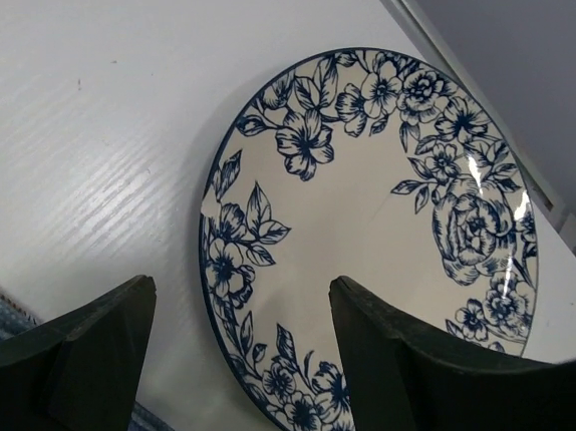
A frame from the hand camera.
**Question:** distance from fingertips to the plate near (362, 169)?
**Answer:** approx. 9.9cm

